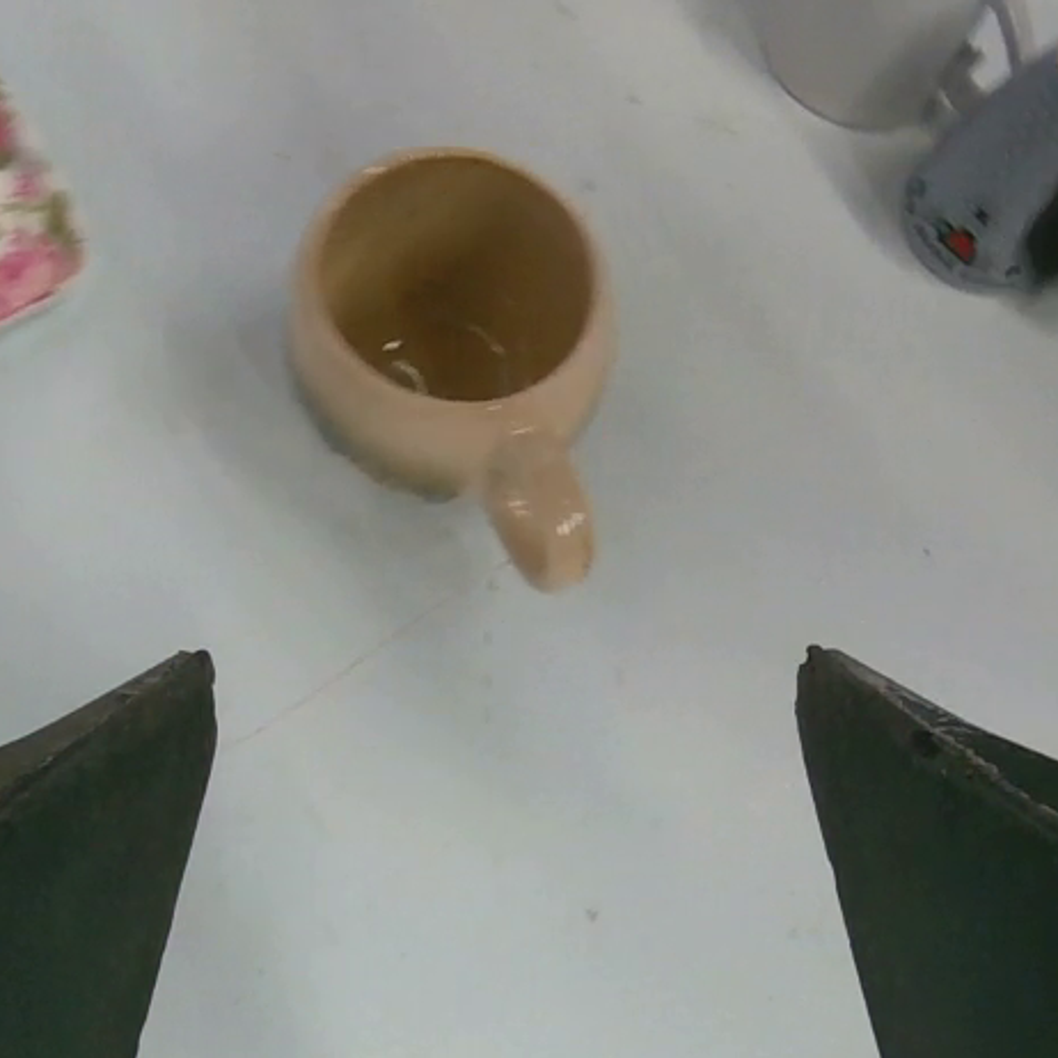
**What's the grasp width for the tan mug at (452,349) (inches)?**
About 3.5 in.

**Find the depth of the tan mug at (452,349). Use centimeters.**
About 36.1 cm.

